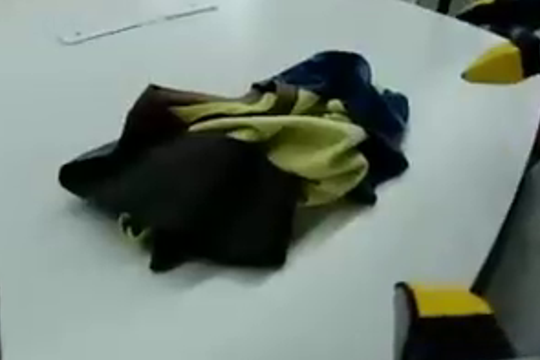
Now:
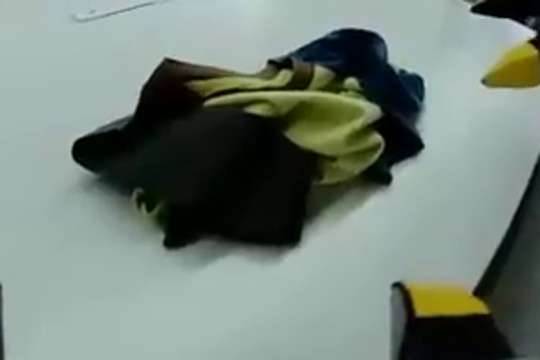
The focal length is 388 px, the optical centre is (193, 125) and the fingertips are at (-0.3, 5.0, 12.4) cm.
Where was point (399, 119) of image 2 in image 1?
[384, 140]
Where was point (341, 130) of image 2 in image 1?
[324, 154]
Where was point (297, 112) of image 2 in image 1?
[280, 136]
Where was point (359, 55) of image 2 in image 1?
[343, 78]
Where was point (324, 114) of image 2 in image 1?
[308, 138]
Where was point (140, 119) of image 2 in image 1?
[125, 145]
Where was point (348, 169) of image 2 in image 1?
[332, 191]
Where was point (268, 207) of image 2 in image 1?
[252, 231]
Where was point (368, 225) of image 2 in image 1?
[353, 245]
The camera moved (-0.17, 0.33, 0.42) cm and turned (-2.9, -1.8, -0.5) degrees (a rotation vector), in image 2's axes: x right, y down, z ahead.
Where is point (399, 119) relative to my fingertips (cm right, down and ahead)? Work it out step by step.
In image 1: (384, 140)
Lens distortion: too large to triangulate
Depth by eye ~ 27.3 cm
Right of the camera ~ 16.2 cm
Down from the camera ~ -0.5 cm
From the fingertips = (right, down, depth) - fingertips = (16.2, -0.5, 27.3) - (-0.3, 5.0, 12.4) = (16.5, -5.5, 14.9) cm
Between the fingers? no
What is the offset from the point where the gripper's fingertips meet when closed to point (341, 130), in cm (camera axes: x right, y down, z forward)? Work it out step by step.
In image 1: (324, 154)
Lens distortion: small
With the camera's turn undone = (324, 154) rotated by (2.9, 1.8, 0.5) degrees = (337, 136)
Parallax in y = 136 - 130 = 6 px, too small to triangulate
Depth by eye ~ 23.8 cm
Right of the camera ~ 9.6 cm
Down from the camera ~ 0.3 cm
From the fingertips = (right, down, depth) - fingertips = (9.6, 0.3, 23.8) - (-0.3, 5.0, 12.4) = (9.9, -4.7, 11.4) cm
Between the fingers? no
